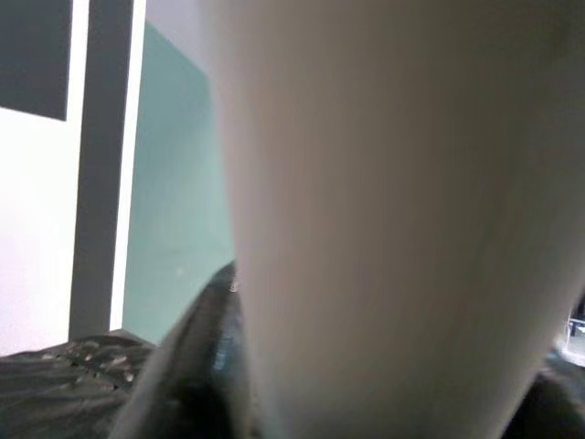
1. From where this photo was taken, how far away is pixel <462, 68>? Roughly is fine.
About 2 inches
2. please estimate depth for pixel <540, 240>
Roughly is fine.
About 2 inches
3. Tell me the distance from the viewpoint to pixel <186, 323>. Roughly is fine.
About 3 inches
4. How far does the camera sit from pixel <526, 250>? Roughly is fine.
About 2 inches
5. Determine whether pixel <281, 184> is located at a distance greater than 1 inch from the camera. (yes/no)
Yes
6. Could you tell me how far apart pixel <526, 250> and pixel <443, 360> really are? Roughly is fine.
About 1 inch
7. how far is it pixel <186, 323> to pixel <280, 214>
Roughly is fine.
About 1 inch
